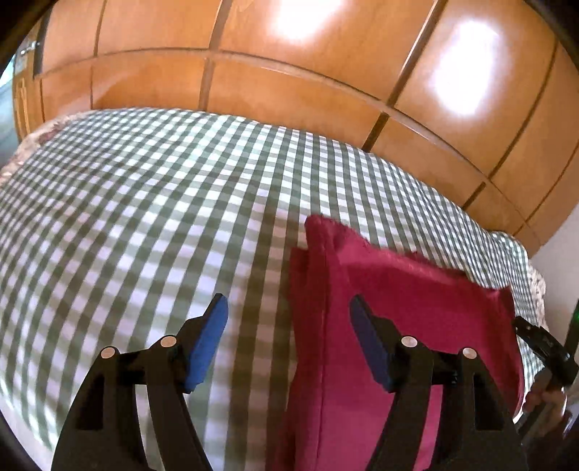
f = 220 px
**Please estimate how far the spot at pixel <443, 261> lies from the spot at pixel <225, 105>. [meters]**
About 0.523 m.

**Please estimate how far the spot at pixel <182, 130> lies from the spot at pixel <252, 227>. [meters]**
About 0.236 m.

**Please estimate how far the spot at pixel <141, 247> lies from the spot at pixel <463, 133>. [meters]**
About 0.657 m.

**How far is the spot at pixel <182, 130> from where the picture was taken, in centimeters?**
About 31.6 cm.

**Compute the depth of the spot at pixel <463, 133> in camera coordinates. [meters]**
About 0.368 m.

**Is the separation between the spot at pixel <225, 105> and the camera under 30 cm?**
No.

